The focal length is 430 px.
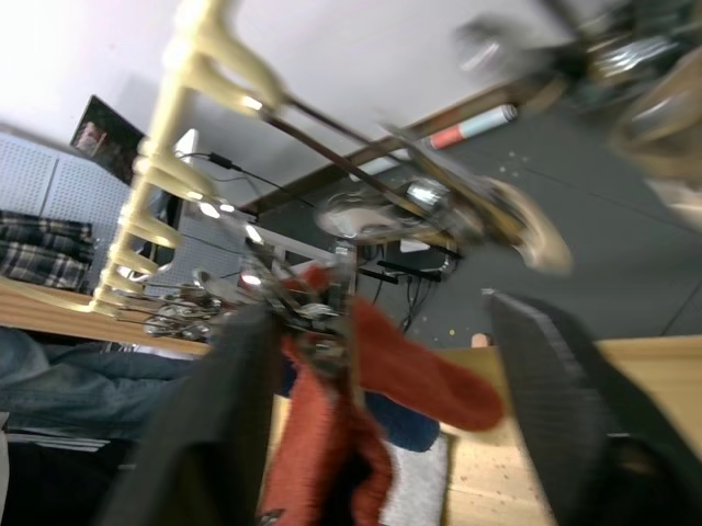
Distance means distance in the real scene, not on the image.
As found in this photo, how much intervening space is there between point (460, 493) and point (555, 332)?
0.27m

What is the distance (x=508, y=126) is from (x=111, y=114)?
3.558 ft

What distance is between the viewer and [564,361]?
2.84 inches

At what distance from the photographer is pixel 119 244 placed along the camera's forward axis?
0.639 feet

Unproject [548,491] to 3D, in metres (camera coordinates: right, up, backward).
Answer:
(0.035, -0.041, -0.074)

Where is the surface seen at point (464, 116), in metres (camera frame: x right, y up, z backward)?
(0.313, 0.397, -1.168)

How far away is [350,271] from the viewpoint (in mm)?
114

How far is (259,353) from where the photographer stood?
8.1cm

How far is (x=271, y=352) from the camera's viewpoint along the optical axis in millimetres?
89

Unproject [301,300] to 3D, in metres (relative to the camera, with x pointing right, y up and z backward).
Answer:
(-0.012, -0.010, -0.105)

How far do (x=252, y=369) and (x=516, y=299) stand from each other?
60mm

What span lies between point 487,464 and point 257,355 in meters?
0.26

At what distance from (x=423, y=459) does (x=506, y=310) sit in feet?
0.88

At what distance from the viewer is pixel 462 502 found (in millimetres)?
292

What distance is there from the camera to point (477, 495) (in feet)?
0.94

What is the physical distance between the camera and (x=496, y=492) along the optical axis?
277 mm

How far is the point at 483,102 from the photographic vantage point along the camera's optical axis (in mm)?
1111
